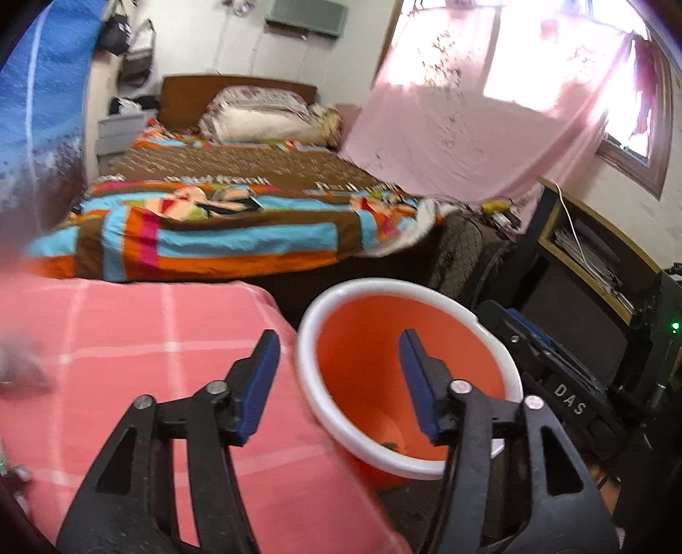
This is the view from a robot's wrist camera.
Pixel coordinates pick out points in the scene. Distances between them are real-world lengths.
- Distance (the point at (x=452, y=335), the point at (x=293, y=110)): 1894 millimetres
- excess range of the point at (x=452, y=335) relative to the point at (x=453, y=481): 316 millimetres
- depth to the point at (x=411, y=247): 720 millimetres
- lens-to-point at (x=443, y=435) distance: 62 millimetres
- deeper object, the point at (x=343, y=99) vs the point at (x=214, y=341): The point at (x=343, y=99)
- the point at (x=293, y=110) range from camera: 1655 millimetres
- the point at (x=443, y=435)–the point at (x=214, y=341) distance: 189 millimetres
